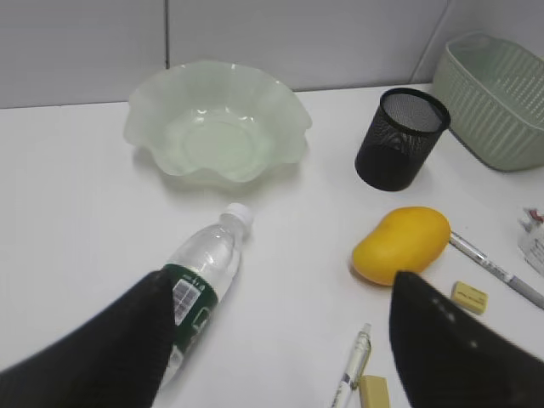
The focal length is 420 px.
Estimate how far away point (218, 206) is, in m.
0.47
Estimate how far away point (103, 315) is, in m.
0.09
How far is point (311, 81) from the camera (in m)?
0.63
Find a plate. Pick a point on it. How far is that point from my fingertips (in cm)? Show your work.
Where the fingertips would meet: at (281, 312), depth ≈ 12.0 cm
Plate: at (217, 119), depth ≈ 55.6 cm
Ahead = object depth − fingertip depth = 55.6 − 12.0 = 43.6 cm
Right of the fingertips ≈ -7.6 cm
Down from the fingertips ≈ -12.8 cm
Straight-line distance = √(ahead² + right² + down²) = √(43.6² + (-7.6)² + (-12.8)²) = 46.1 cm
